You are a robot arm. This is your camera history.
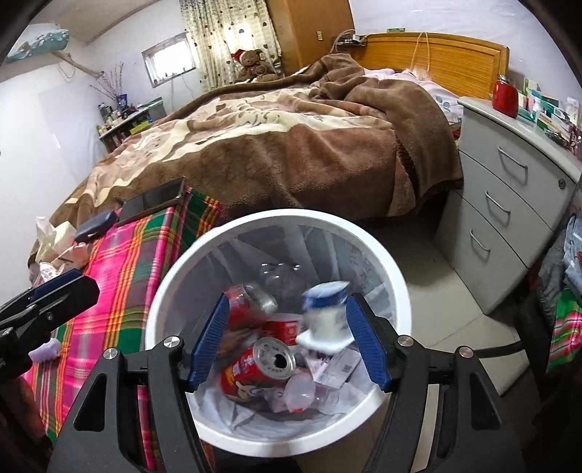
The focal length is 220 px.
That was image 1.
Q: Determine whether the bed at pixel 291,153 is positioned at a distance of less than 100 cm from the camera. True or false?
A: True.
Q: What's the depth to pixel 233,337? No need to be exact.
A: 22 cm.
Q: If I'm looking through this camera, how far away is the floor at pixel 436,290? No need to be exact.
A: 63 cm.
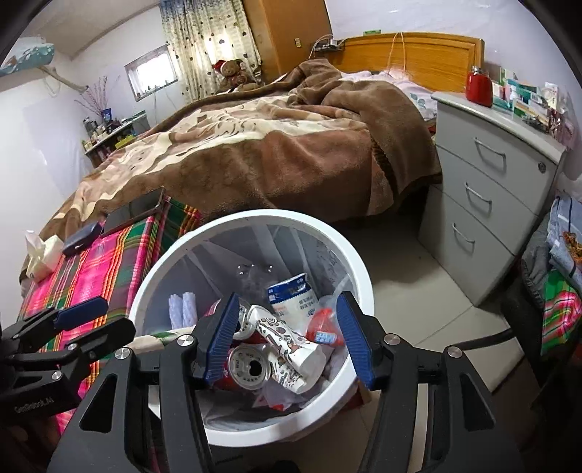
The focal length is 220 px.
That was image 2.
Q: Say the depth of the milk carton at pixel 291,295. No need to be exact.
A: 23 cm.
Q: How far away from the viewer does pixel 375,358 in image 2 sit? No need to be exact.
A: 7 cm.
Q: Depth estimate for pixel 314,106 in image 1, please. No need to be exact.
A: 71 cm.
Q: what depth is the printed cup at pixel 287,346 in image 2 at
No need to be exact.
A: 17 cm.
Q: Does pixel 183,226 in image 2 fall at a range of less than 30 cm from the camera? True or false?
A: False.
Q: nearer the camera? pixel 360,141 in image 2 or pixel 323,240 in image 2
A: Pixel 323,240 in image 2.
